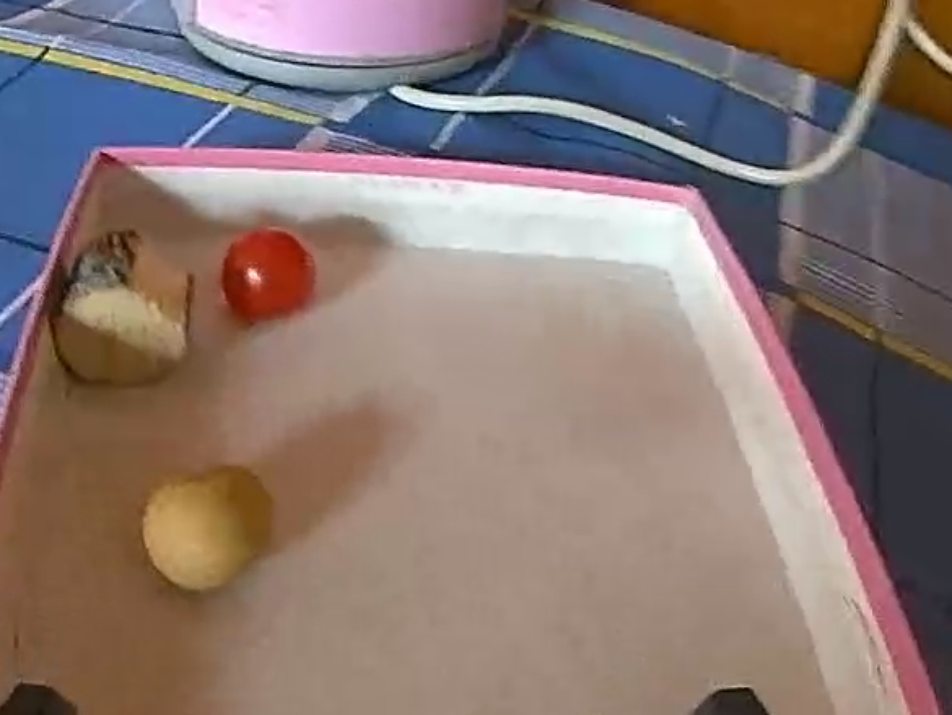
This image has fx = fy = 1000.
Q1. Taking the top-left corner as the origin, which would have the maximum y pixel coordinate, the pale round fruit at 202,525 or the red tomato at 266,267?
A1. the pale round fruit

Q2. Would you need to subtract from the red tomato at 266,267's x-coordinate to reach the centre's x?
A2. no

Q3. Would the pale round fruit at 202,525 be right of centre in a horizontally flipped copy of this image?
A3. yes

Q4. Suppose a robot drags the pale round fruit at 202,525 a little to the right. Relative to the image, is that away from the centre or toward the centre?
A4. toward the centre

